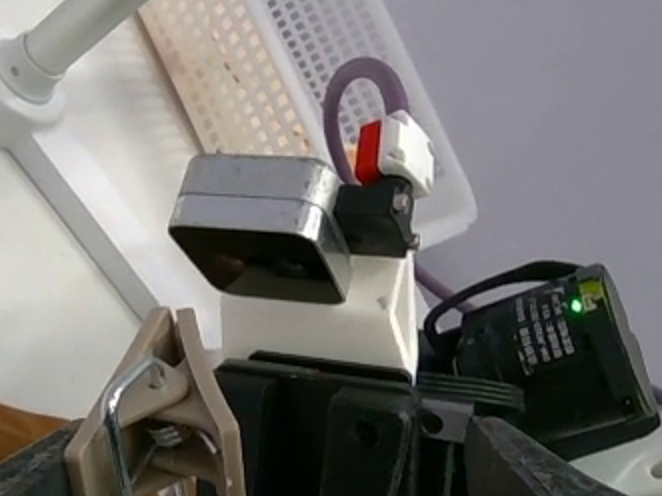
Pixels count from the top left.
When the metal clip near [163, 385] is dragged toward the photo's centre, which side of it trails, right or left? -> left
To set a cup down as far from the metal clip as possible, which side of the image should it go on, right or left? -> right
